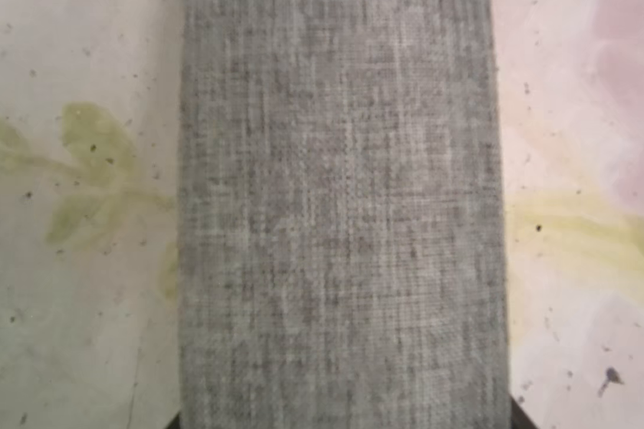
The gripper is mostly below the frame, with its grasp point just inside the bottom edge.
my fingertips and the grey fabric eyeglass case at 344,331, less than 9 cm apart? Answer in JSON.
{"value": true}
